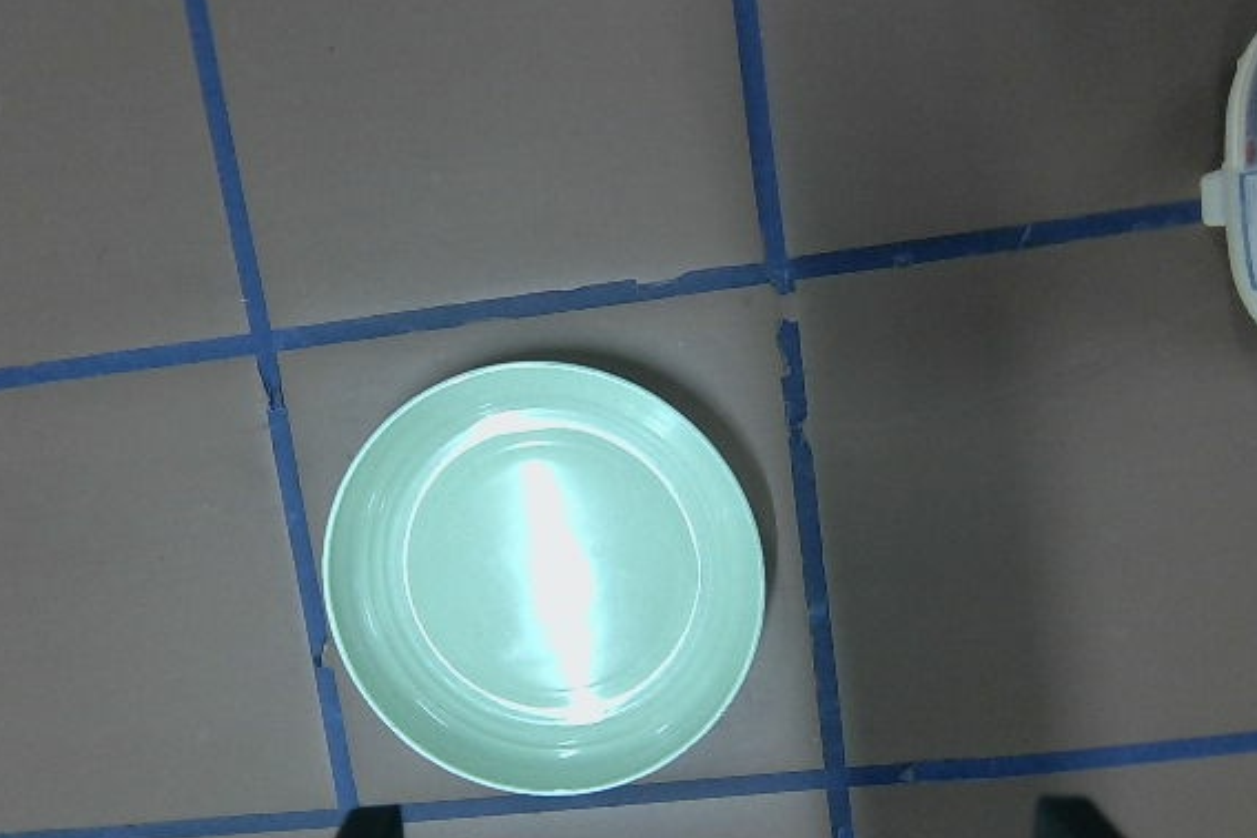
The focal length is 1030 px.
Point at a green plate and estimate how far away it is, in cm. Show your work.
Position in the image: (544, 555)
Edge pixels: (324, 577), (763, 577)
Span in the image = 763 - 324 = 439 px
Actual span ≈ 20.6 cm
Distance from the camera = focal length · actual span / span in the image = 1030 · 20.6 / 439 = 48.3 cm
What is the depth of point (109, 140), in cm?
47.4
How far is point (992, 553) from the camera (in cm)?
46.7
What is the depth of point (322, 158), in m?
0.466
